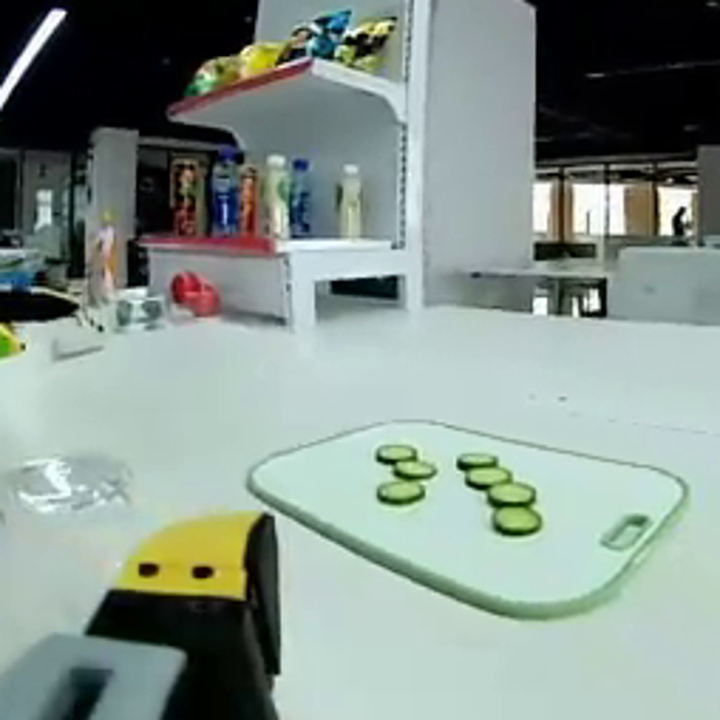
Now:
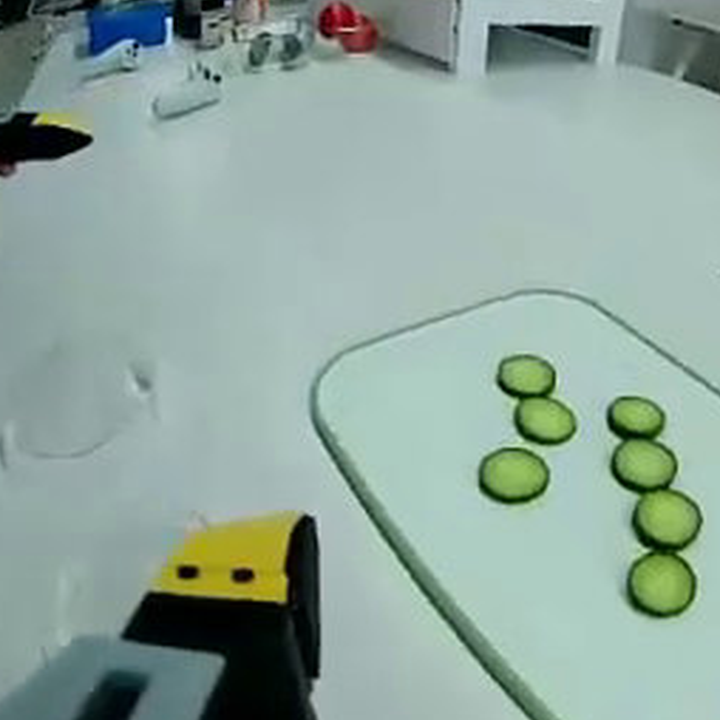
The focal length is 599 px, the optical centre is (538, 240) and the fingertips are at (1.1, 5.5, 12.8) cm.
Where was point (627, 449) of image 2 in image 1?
[475, 472]
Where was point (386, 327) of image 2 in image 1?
[292, 445]
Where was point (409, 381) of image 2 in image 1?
[316, 465]
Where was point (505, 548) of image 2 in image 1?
[405, 522]
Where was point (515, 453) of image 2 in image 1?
[399, 483]
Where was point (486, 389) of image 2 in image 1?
[370, 463]
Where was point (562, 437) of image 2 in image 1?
[429, 475]
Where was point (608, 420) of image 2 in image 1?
[458, 464]
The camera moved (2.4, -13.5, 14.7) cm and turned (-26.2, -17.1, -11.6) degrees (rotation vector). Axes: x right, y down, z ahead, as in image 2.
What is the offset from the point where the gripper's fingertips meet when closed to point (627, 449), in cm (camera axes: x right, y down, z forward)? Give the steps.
Same point in image 1: (475, 472)
Lens distortion: small
Corrected for the turn = (475, 472) rotated by (26.2, 17.1, 11.6) degrees = (640, 189)
Parallax in y = 189 − 449 = -260 px
Pixels from centre = 189 − 240 = -51 px
Depth = (focal length × move down − pixels from centre × move ahead) ÷ parallax = (599 × (-13.5) − (-51) × 14.7) ÷ (-260) = (-8086.5 − (-749.7)) ÷ (-260) = -7336.8 ÷ (-260) = 28.2 cm
Right of the camera ≈ 4.4 cm
Down from the camera ≈ 10.4 cm
From the fingertips = (right, down, depth) − fingertips = (4.4, 10.4, 28.2) − (1.1, 5.5, 12.8) = (3.3, 4.9, 15.4) cm
Would the fingertips close on that exact spot? no
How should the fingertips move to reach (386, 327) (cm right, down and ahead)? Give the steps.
Same point in image 1: (292, 445)
Lens distortion: too large to triangulate
Estimated depth ≈ 36.7 cm
Right of the camera ≈ -9.6 cm
Down from the camera ≈ 5.5 cm
From the fingertips = (right, down, depth) − fingertips = (-9.6, 5.5, 36.7) − (1.1, 5.5, 12.8) = (-10.7, 0.0, 23.9) cm
Would the fingertips close on that exact spot? no
